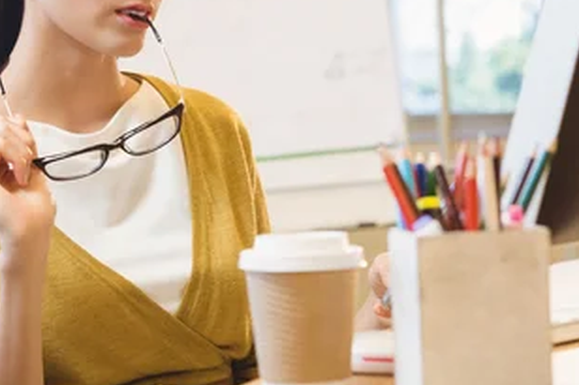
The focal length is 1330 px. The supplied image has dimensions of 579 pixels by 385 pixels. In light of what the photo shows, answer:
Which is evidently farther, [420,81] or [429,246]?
[420,81]

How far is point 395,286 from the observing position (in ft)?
2.84

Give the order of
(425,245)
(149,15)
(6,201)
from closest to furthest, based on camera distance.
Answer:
(425,245), (6,201), (149,15)

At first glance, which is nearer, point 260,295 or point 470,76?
point 260,295

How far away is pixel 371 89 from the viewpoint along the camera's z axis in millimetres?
2650

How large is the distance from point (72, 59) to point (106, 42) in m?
0.08

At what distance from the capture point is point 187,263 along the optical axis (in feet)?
4.61

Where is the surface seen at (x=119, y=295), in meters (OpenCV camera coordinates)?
(-0.17, 0.10, 1.31)

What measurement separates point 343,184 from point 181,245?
1.28 m

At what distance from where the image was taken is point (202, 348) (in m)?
1.35

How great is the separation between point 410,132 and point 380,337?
6.52ft

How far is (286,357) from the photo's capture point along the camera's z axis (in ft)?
2.95

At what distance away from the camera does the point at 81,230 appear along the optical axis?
4.60 feet

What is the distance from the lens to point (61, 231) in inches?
52.5

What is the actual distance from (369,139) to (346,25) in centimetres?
23

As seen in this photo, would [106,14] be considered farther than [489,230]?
Yes

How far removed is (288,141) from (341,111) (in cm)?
12

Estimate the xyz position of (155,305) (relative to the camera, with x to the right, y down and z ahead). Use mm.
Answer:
(-133, 111, 1314)

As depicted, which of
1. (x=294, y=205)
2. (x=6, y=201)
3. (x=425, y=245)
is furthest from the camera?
(x=294, y=205)

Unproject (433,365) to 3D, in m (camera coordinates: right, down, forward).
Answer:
(0.09, 0.11, 0.84)

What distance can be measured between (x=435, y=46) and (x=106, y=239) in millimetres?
1652

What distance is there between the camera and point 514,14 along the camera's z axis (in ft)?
9.82

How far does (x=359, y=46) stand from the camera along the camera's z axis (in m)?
2.65
